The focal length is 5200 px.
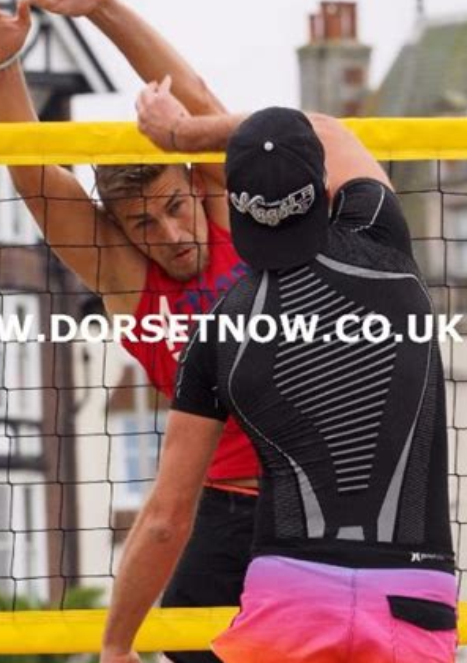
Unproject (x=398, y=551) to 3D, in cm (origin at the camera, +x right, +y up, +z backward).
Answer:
(33, -44, -1047)

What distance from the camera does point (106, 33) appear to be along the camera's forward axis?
1311 centimetres

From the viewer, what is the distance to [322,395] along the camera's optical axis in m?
10.5

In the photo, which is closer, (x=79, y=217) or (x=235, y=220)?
(x=235, y=220)

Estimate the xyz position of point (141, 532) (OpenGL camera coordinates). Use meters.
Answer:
(-0.19, -0.42, -10.99)

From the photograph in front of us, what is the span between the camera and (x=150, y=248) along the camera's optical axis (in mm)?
13406

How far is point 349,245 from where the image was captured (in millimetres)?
10784

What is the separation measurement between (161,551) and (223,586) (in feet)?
8.24

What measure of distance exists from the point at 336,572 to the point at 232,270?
281 centimetres

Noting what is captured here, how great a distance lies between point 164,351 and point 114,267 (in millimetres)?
481

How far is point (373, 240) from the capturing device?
10.9m

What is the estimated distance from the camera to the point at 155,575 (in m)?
11.0

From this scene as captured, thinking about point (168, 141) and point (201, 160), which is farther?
point (201, 160)

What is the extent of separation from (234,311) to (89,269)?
9.75 ft

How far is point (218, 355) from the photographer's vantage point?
1074cm

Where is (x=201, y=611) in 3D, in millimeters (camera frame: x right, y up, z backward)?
(-84, -730, -13560)

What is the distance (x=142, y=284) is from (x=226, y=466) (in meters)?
0.77

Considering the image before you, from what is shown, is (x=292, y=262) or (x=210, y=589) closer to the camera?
(x=292, y=262)

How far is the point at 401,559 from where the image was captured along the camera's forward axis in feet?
34.4

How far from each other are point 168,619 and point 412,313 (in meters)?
3.11

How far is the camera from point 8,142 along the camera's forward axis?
46.8ft
